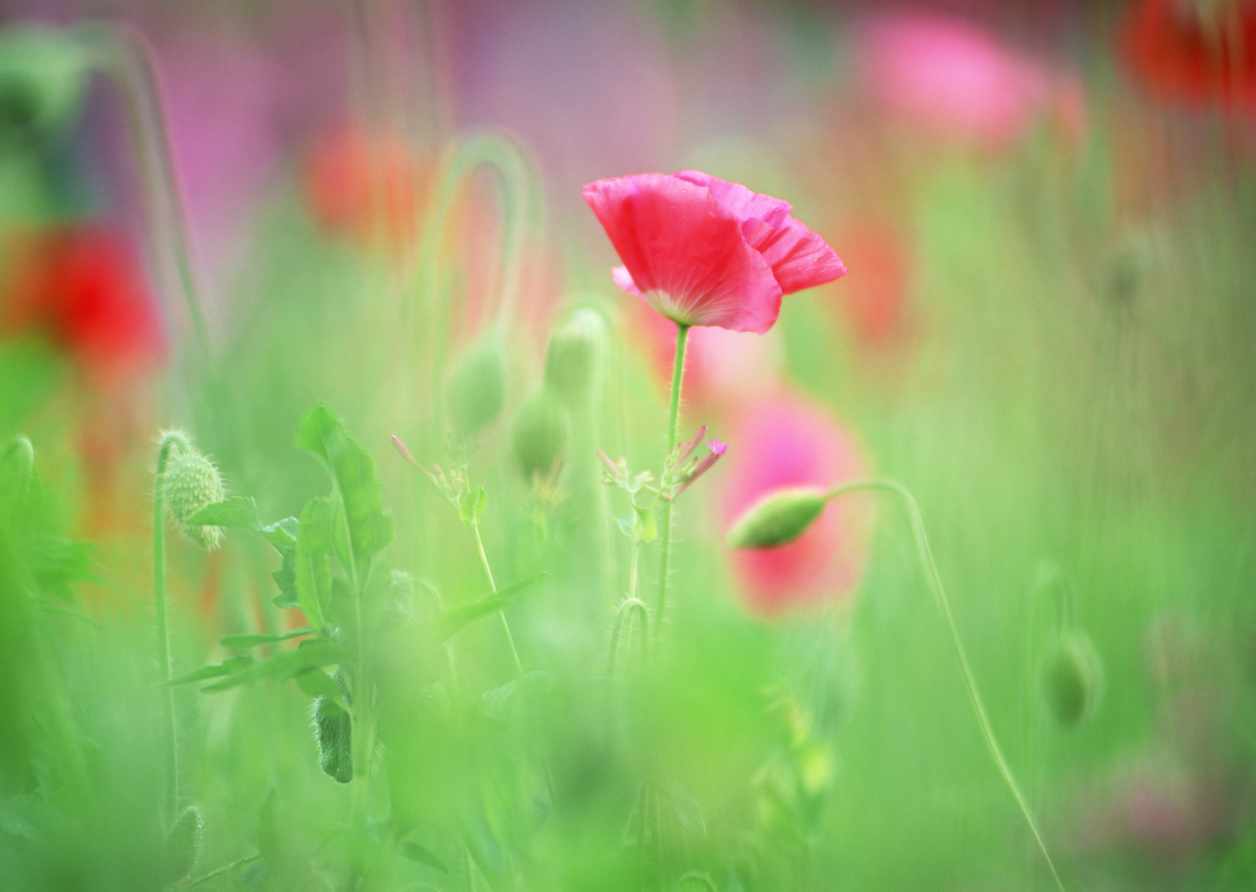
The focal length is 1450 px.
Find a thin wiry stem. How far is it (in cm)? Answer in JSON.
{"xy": [667, 451], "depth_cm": 29.8}
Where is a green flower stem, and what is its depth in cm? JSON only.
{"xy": [164, 614], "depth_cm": 28.6}
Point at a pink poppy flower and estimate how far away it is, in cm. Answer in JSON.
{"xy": [707, 249], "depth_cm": 30.7}
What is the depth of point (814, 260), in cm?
31.6
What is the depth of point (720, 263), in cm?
30.9
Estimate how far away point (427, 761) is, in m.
0.236
